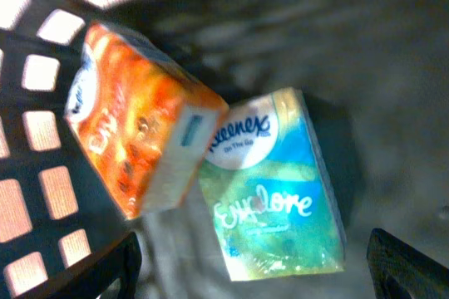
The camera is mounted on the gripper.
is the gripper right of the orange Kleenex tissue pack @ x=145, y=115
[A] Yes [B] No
A
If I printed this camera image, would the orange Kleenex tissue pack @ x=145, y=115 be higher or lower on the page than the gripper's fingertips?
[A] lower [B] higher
B
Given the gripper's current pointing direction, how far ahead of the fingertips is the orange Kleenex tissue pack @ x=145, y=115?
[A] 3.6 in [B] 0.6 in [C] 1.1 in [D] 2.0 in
B
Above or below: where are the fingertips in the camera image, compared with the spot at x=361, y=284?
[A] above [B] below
A
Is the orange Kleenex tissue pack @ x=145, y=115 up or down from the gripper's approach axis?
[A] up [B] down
A
